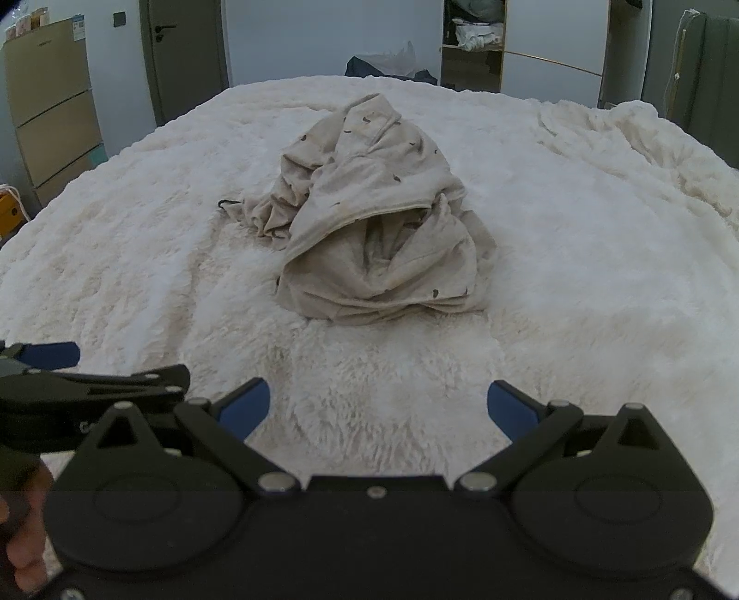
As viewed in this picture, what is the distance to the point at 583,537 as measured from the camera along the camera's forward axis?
3.9cm

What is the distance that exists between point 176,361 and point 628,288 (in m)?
0.456

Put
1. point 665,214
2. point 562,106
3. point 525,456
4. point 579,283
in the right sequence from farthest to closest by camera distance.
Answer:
point 562,106, point 665,214, point 579,283, point 525,456

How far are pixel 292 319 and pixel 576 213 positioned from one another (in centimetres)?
40.5

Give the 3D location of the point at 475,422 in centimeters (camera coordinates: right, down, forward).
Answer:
(6.6, 7.7, 22.0)

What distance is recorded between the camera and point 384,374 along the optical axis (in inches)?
9.77

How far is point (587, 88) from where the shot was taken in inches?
45.87

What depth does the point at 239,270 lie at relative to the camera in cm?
32.8

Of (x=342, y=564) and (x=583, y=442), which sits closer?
(x=342, y=564)

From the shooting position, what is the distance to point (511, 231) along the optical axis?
0.381 m

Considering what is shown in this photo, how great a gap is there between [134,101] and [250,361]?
2.362m

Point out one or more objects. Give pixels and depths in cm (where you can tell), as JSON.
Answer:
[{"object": "garment", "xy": [378, 222]}, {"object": "bunched white blanket", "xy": [645, 138], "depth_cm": 66.7}]

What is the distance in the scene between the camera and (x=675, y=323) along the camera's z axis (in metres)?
0.268

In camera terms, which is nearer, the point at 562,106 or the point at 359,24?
the point at 562,106

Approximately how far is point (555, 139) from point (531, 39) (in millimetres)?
1059

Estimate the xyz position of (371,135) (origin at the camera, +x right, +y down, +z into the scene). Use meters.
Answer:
(-0.006, -0.139, 0.252)

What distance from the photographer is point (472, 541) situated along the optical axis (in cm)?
4.3

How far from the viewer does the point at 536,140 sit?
0.639m
